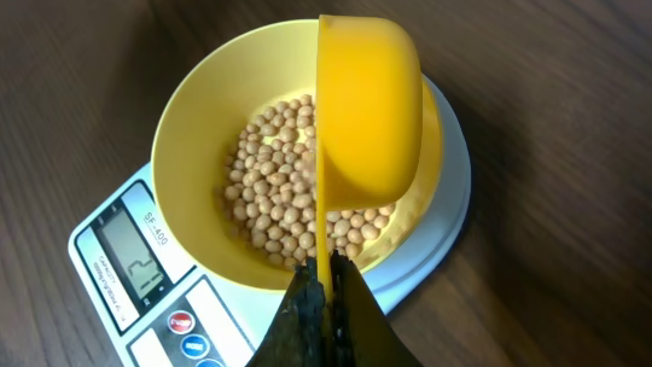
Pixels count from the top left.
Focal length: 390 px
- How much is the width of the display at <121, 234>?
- 1.8 centimetres
